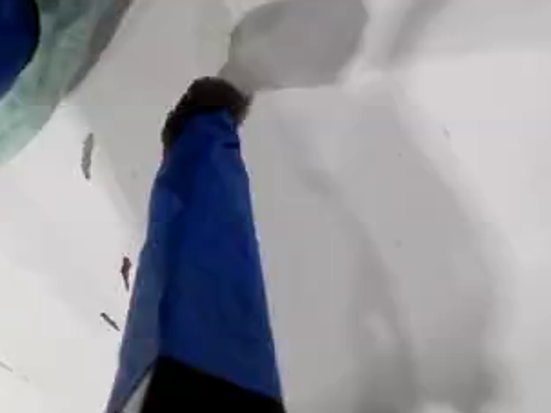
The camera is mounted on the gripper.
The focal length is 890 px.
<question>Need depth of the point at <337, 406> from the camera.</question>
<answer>Looks like 21.5 cm.</answer>
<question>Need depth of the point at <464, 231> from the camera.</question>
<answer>Looks like 17.3 cm.</answer>
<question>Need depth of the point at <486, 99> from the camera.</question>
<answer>Looks like 15.3 cm.</answer>
